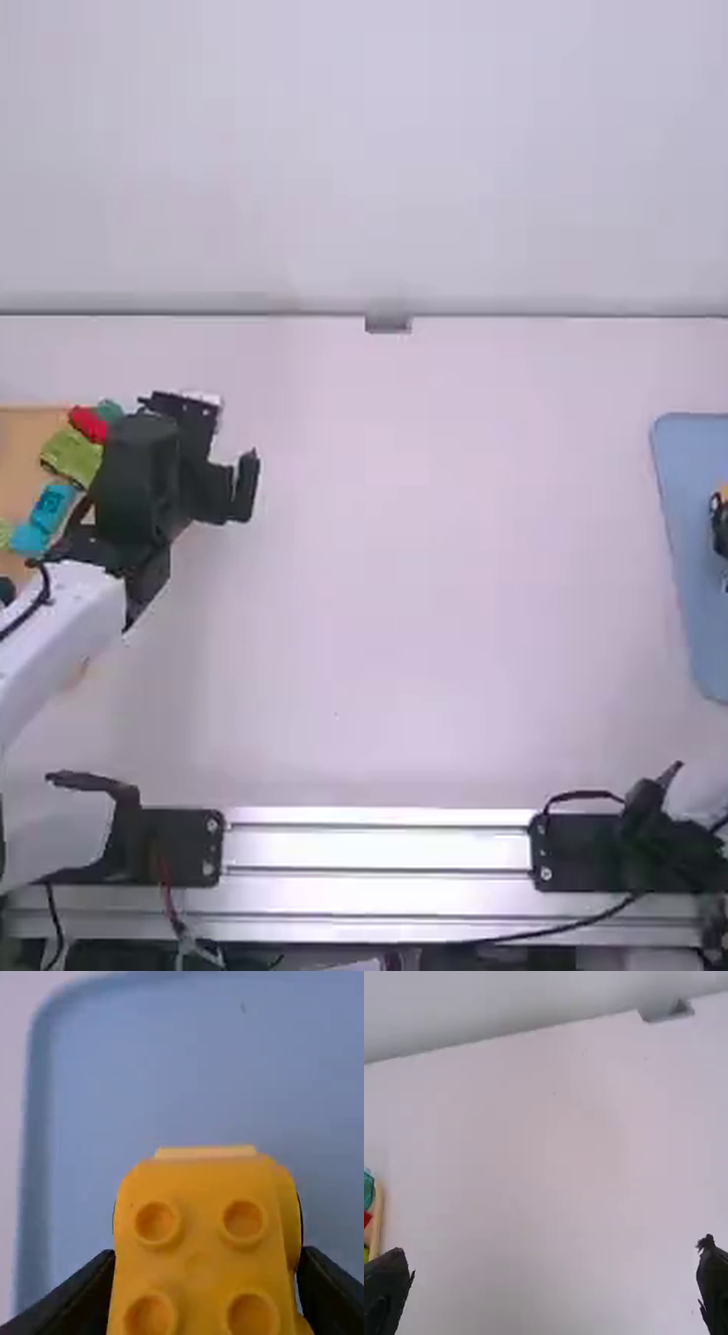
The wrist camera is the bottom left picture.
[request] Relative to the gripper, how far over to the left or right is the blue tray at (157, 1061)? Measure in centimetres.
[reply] left by 3.1 centimetres
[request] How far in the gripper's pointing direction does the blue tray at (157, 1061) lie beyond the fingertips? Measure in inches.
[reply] 4.0 inches
